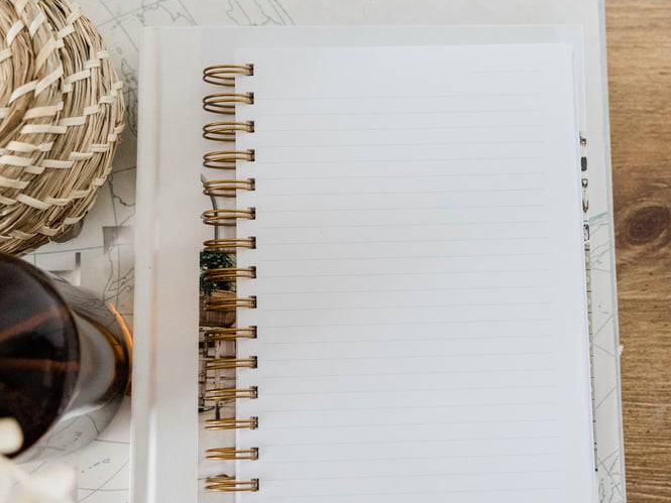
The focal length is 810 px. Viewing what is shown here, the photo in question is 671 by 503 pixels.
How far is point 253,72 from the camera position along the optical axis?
0.44m

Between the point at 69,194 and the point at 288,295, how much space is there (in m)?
0.12

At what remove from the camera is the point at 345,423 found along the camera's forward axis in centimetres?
42

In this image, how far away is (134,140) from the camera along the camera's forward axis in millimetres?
475

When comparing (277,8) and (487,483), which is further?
(277,8)

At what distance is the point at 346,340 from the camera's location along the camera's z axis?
422 millimetres

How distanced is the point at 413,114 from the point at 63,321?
0.21 m

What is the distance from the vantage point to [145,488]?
1.44ft

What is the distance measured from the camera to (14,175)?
356 millimetres

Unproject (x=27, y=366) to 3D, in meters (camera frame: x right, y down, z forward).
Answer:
(-0.11, 0.04, 0.30)

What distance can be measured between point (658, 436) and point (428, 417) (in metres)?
0.15

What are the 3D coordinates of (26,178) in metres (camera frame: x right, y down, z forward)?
(-0.13, -0.03, 0.36)

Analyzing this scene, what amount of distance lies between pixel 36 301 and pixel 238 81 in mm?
177

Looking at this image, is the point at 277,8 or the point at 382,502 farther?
the point at 277,8

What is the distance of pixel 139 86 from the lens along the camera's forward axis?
0.46 meters

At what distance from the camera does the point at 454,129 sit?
17.0 inches

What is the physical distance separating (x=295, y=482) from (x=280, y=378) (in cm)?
5

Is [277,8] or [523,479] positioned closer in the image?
[523,479]

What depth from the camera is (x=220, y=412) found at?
0.44 meters

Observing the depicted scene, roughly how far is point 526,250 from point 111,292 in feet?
0.76

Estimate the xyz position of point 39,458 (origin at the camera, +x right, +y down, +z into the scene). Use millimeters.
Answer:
(-155, 109, 440)
